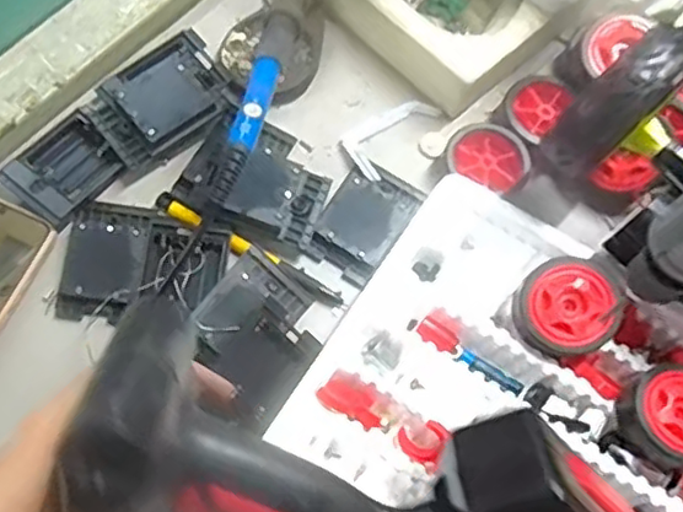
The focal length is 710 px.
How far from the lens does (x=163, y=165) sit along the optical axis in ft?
1.597

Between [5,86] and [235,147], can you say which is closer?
[235,147]

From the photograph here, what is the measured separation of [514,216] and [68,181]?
0.289 meters

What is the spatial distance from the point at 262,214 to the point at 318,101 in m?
0.118

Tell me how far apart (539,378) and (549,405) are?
17 mm

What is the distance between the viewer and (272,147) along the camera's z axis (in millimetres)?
501

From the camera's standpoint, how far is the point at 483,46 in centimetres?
53.0

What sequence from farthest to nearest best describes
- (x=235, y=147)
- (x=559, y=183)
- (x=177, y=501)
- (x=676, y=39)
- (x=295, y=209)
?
(x=559, y=183), (x=295, y=209), (x=676, y=39), (x=235, y=147), (x=177, y=501)

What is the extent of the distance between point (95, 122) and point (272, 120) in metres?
0.122

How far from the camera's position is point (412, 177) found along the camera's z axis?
0.521 meters

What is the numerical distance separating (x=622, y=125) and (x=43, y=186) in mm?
343

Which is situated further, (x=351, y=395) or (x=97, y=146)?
(x=97, y=146)

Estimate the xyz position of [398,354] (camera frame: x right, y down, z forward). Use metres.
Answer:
(0.033, 0.061, 0.440)

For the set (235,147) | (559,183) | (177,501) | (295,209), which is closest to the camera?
(177,501)

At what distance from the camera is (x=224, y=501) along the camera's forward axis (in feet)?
0.747

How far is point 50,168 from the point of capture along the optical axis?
1.528 feet

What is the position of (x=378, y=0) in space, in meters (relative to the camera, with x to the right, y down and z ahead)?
(0.021, -0.173, 0.533)

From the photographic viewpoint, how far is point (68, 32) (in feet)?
1.656

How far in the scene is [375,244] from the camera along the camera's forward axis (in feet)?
1.567

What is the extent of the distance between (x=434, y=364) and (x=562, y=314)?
7.8cm

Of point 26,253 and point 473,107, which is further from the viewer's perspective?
point 473,107

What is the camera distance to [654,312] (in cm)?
46.7

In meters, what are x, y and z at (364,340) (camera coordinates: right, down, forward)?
(0.012, 0.052, 0.429)
